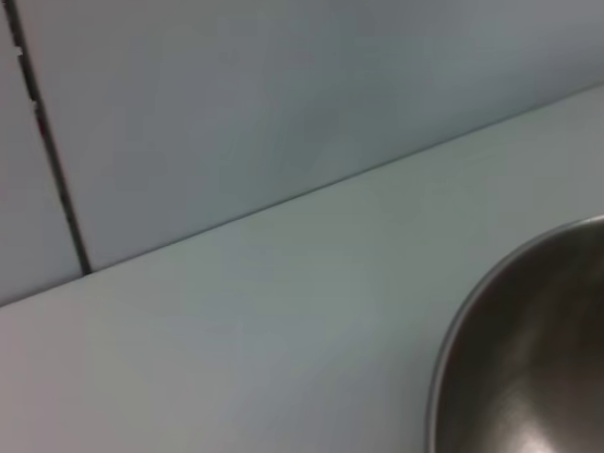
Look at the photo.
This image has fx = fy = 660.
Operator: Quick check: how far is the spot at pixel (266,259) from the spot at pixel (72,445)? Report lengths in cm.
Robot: Approx. 12.2 centimetres
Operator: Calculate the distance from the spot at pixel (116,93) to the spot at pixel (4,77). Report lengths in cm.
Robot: Approx. 4.0 centimetres
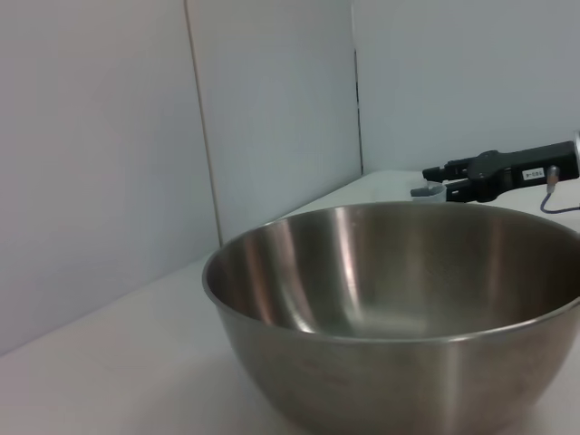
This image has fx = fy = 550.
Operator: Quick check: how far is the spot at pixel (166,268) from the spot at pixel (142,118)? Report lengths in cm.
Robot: Approx. 15.8 centimetres
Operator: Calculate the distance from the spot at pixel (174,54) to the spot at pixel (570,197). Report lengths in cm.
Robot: Approx. 50.0 centimetres
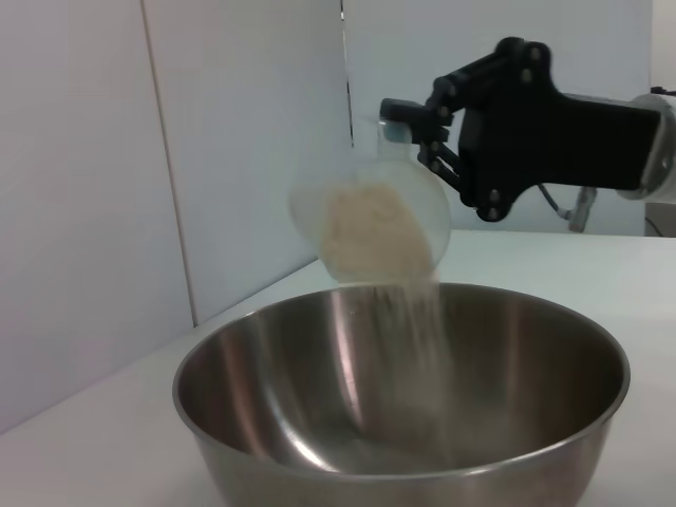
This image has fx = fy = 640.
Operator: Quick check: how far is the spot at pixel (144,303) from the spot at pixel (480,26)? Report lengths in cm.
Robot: Approx. 54.2 centimetres
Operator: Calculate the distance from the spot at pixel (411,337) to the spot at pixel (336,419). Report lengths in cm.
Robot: Approx. 7.2 centimetres
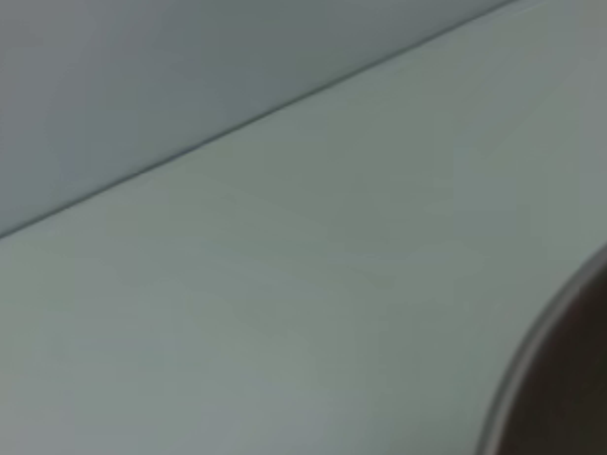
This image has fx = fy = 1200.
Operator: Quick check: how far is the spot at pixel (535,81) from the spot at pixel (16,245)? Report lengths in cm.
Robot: Approx. 16.7 centimetres
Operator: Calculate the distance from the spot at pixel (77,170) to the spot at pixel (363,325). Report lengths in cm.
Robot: Approx. 9.0 centimetres
